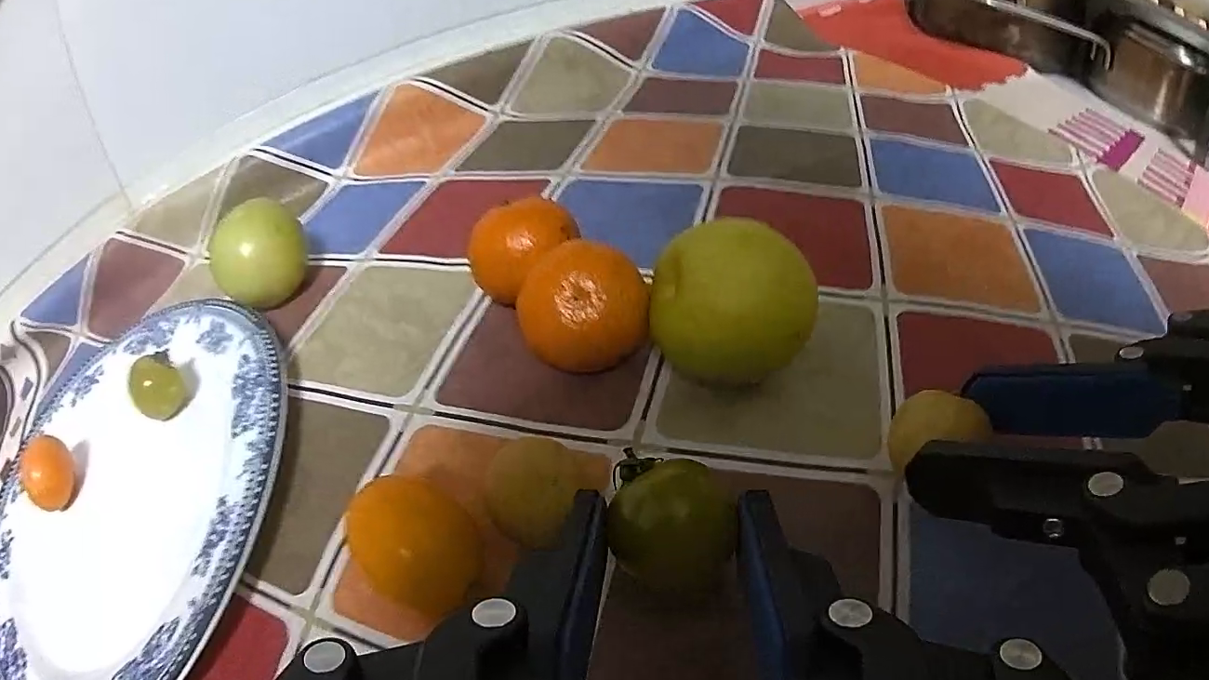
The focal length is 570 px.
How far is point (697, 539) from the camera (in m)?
0.116
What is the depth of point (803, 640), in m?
0.076
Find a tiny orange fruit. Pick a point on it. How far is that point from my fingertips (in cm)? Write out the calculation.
Where the fingertips would meet: pixel (669, 510), depth ≈ 13.1 cm
Tiny orange fruit: pixel (514, 234), depth ≈ 18.5 cm
Forward = object depth − fingertip depth = 18.5 − 13.1 = 5.4 cm
Right of the fingertips ≈ -5.2 cm
Down from the fingertips ≈ -7.8 cm
Straight-line distance = √(forward² + right² + down²) = √(5.4² + (-5.2)² + (-7.8)²) = 10.8 cm
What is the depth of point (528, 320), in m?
0.166
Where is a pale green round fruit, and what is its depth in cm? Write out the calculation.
Position in the image: (731, 286)
Opposite edges: (651, 301), (817, 301)
Size in the image = 817 − 651 = 166 px
True size ≈ 4.8 cm
Distance from the camera = focal length × true size ÷ size in the image = 570 × 4.8 ÷ 166 = 16.5 cm
